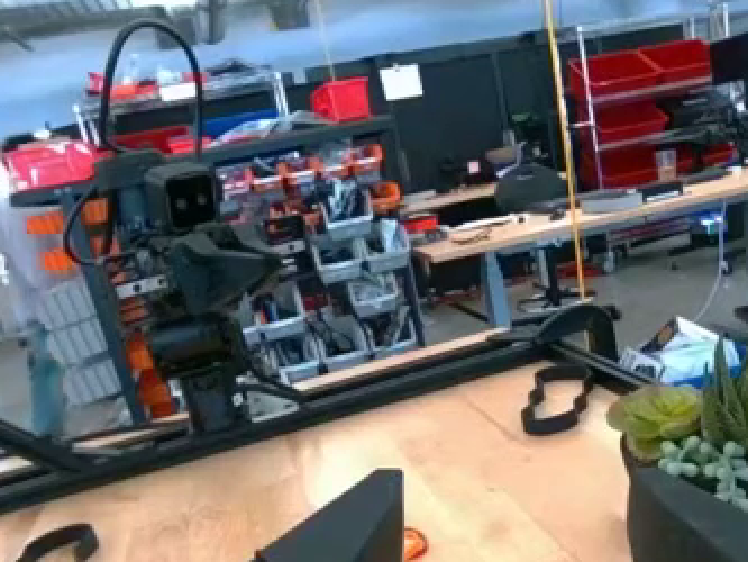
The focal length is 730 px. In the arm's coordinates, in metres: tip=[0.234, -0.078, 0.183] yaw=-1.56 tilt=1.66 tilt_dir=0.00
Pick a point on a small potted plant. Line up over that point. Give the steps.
Small potted plant: pixel (722, 434)
Spot straight below the gripper: below the image
Offset right in the image ≈ 0.117 m
Offset up in the image ≈ 0.263 m
Image right, in the arm's axes = (cos(yaw), sin(yaw)) = (cos(-1.56), sin(-1.56)) = (0.011, -1.000)
Image up, in the arm's axes = (-sin(yaw), cos(yaw)) = (1.000, 0.011)
Move = offset right × image right + offset up × image up = 0.117 × (0.011, -1.000) + 0.263 × (1.000, 0.011) = (0.264, -0.114) m
New position = tip + move = (0.234, -0.078) + (0.264, -0.114) = (0.498, -0.192) m
Distance to move = √(0.264² + (-0.114)²) = 0.288 m
Already lined up (within 0.02 m)? 0.288 ≥ 0.02, so no
